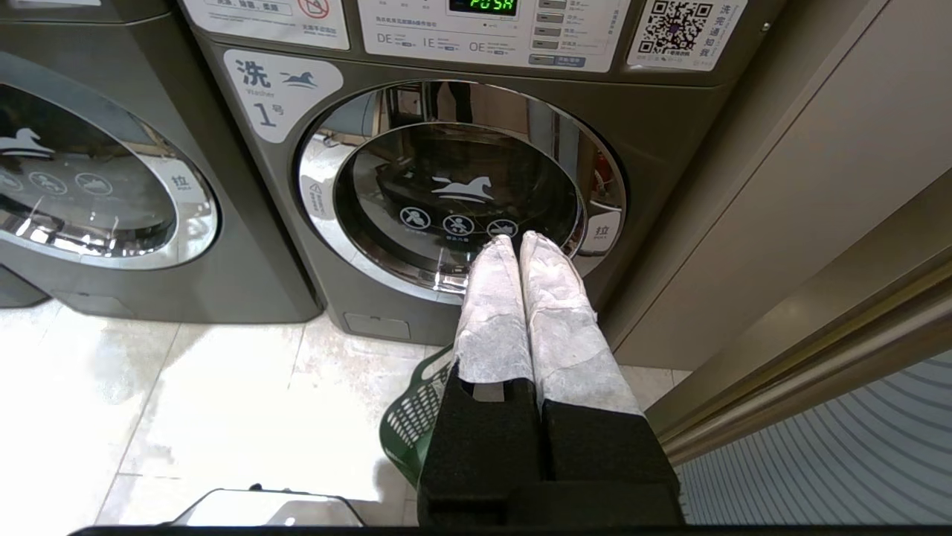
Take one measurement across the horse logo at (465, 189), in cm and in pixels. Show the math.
Physical size ≈ 7.6 cm
Opposite edges: (434, 189), (483, 189)
Size in pixels = 483 - 434 = 49 px
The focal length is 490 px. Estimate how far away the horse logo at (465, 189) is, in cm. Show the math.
Depth = focal length × physical size / size in pixels = 490 × 7.6 / 49 = 76.0 cm
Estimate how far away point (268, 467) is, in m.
1.093
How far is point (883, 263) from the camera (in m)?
0.286
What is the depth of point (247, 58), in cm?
57.3
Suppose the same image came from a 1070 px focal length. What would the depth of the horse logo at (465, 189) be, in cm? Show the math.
Depth = focal length × physical size / size in pixels = 1070 × 7.6 / 49 = 166.0 cm
